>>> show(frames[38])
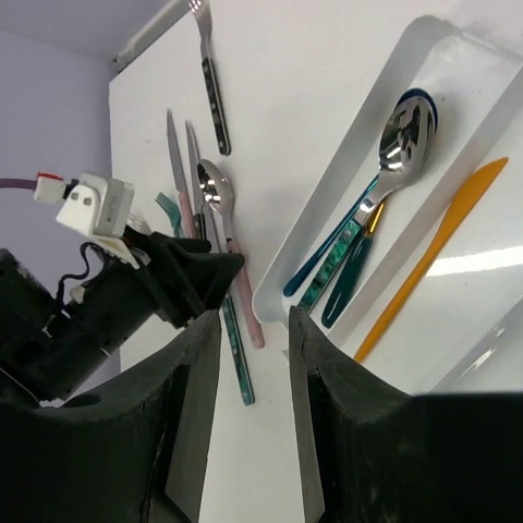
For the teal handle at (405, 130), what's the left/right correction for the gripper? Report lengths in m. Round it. Right: 0.10 m
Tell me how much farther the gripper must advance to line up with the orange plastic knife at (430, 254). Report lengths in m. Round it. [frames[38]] 0.11 m
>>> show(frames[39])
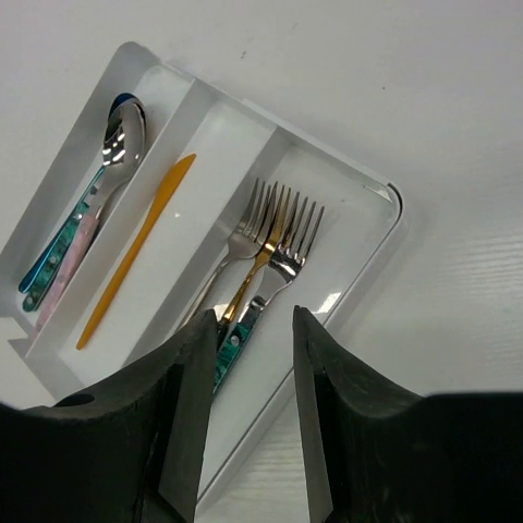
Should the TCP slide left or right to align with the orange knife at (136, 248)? Left
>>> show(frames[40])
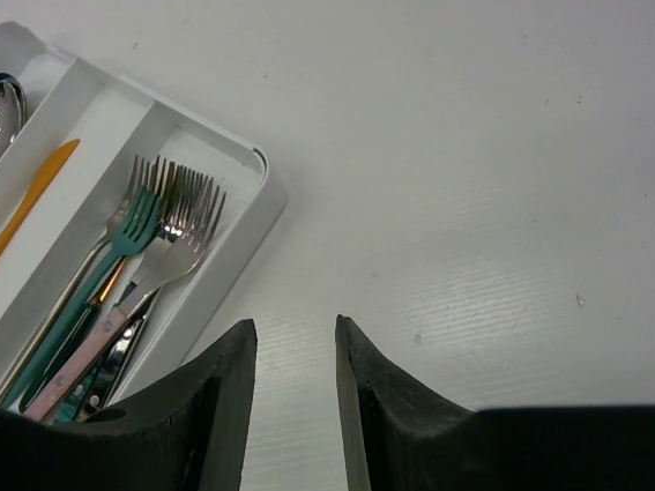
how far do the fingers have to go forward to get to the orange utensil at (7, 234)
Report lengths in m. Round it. 0.15 m
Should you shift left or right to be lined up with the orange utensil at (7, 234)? Left
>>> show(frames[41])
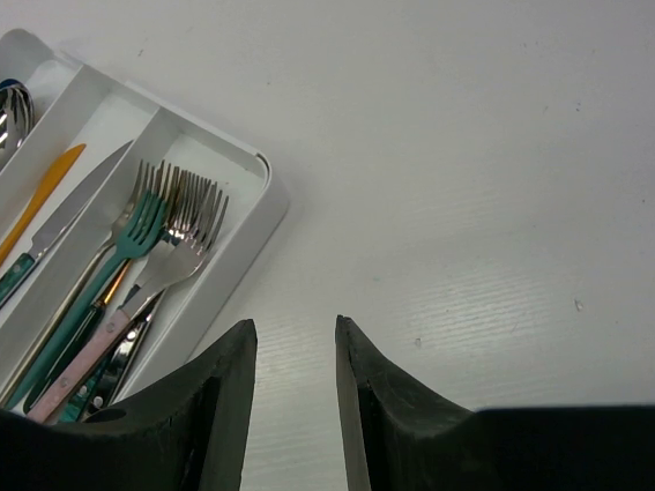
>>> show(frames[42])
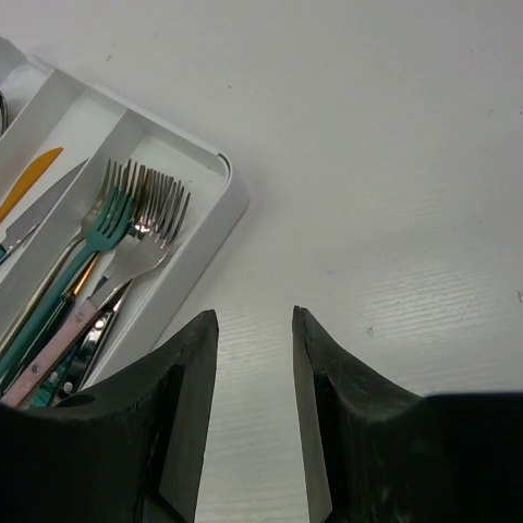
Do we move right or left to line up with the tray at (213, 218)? Left
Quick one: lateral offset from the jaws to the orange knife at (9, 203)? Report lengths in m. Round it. Left: 0.20 m
